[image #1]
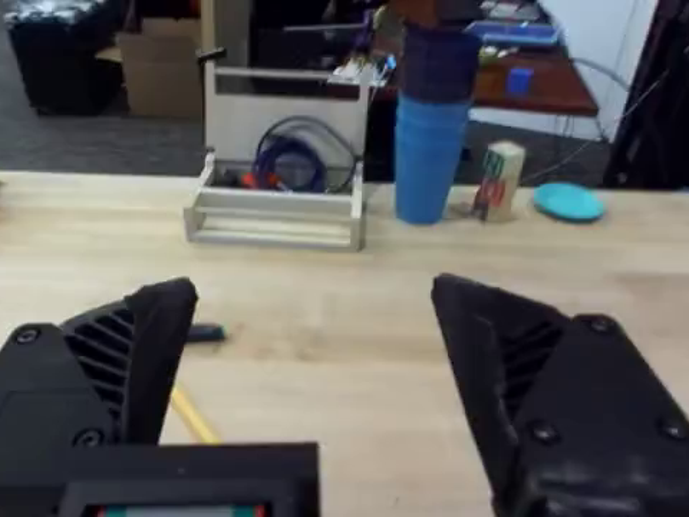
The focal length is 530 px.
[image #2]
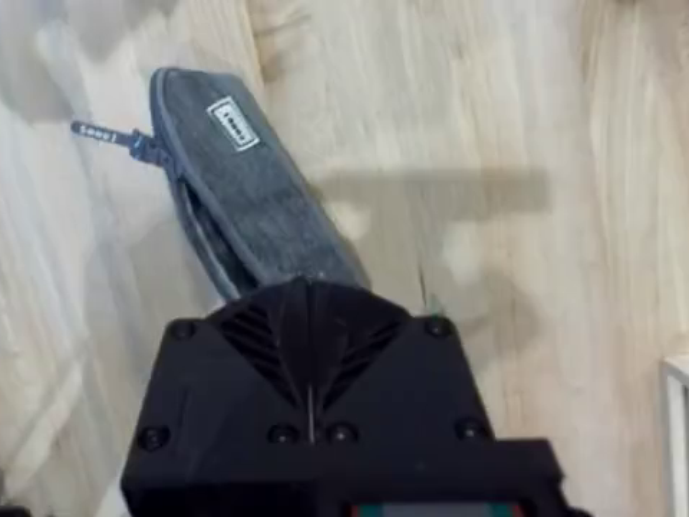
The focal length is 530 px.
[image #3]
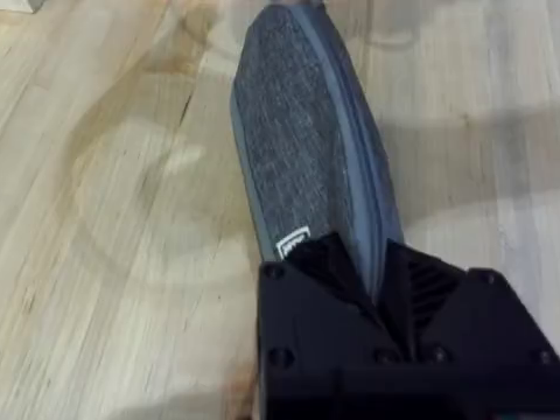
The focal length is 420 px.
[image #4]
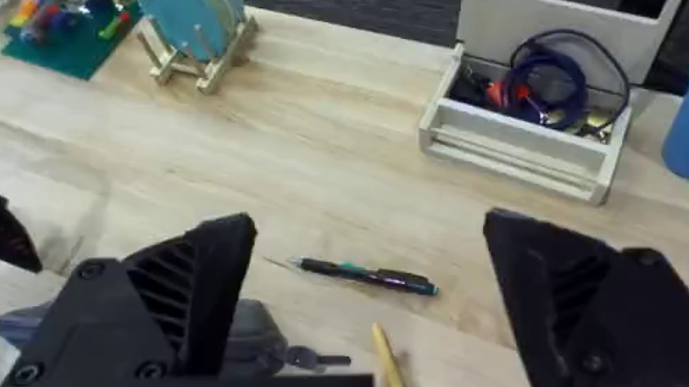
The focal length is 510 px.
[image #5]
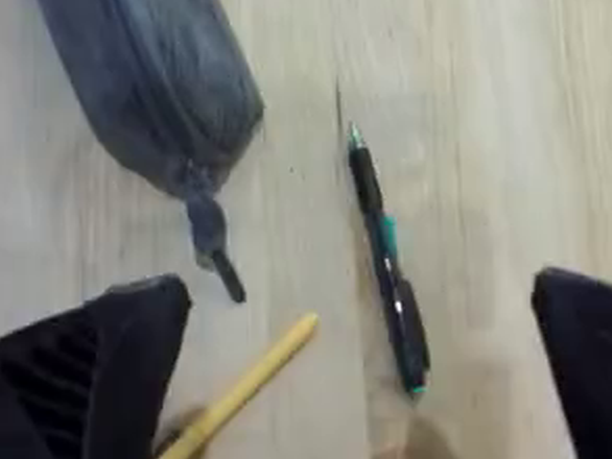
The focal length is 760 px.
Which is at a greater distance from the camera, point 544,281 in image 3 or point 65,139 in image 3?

The more distant is point 65,139 in image 3.

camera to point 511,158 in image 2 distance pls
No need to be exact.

I'd estimate 40 centimeters.

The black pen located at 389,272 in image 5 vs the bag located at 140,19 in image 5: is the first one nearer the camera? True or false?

False

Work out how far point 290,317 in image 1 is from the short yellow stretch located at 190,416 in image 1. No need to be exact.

About 13 centimeters, straight-line.

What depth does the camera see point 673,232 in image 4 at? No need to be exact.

About 45 centimeters.

